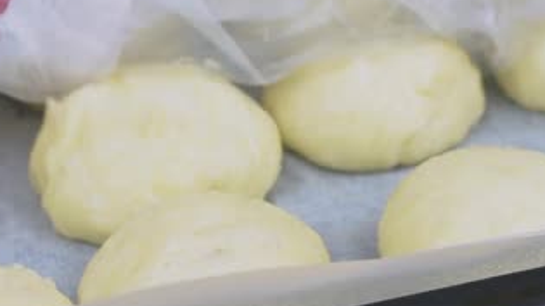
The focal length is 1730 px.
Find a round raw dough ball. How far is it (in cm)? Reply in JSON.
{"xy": [149, 146], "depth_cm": 50.9}
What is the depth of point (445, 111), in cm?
53.5
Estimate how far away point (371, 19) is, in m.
0.532
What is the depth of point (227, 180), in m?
0.512
